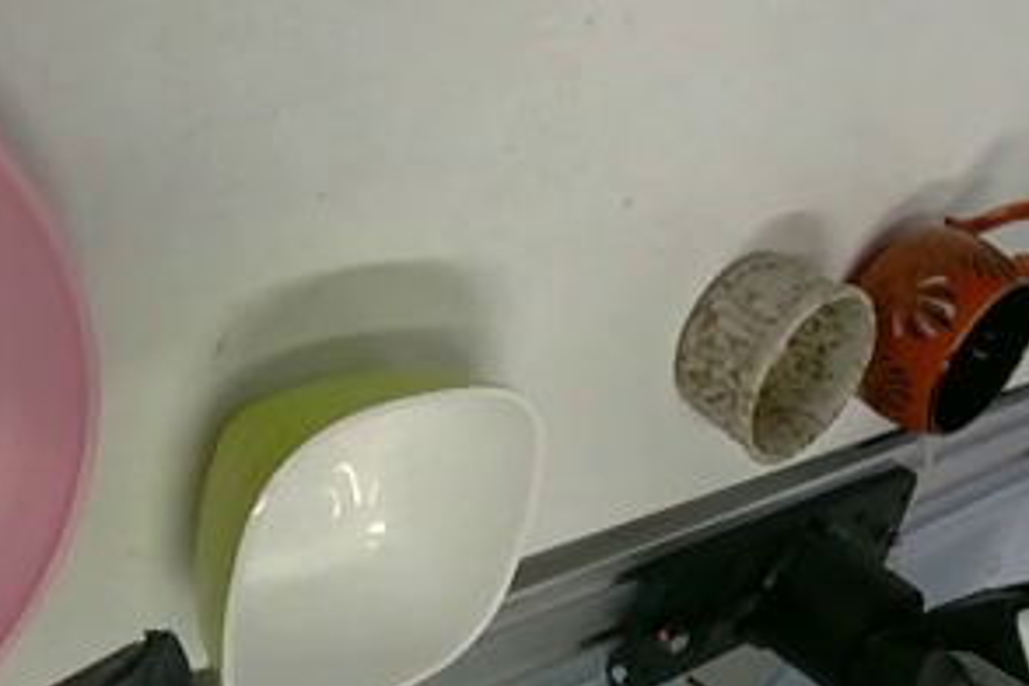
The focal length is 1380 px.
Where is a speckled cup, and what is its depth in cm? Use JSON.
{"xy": [775, 344], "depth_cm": 47.2}
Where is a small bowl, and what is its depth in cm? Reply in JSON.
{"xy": [365, 526], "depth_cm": 42.4}
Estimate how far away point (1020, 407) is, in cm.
77.2
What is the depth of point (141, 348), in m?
0.34
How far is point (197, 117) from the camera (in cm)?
31.3
